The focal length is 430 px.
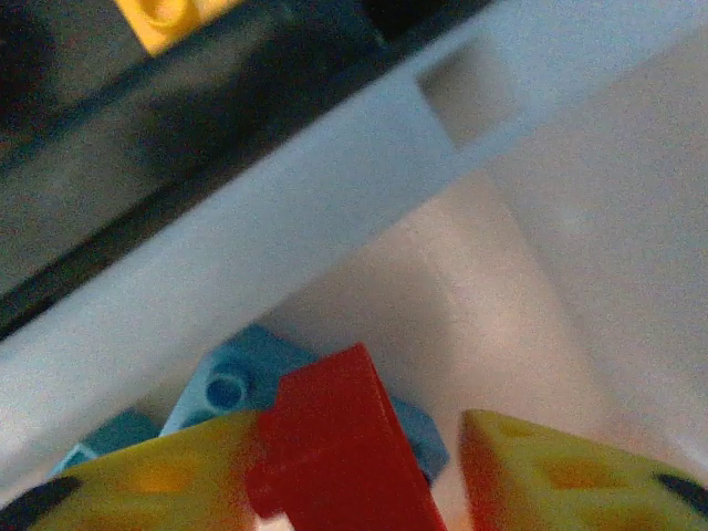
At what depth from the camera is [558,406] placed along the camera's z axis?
129 millimetres

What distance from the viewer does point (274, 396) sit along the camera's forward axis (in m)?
0.097

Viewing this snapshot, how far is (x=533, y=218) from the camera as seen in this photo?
0.117 metres

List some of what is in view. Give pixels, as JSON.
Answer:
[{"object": "white bin", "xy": [332, 210]}, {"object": "black bin", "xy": [221, 111]}, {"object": "yellow-orange brick", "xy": [166, 17]}]

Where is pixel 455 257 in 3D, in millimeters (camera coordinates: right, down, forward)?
(27, -3, 116)

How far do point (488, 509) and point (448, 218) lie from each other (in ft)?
0.220

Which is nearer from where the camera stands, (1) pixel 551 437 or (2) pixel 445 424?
(1) pixel 551 437

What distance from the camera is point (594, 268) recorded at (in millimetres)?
121

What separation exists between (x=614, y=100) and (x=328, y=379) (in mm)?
103

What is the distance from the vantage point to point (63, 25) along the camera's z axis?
9.6 centimetres

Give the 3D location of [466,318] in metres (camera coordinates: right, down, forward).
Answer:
(0.031, 0.013, 0.120)

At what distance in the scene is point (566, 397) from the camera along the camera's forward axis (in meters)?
0.128

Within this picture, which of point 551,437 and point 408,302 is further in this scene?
point 408,302

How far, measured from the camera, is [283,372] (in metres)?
0.099

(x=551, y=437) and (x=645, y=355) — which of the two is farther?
(x=645, y=355)

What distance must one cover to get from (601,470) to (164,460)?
0.228 feet

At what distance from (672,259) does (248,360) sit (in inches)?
4.72

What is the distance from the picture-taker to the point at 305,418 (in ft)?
0.250
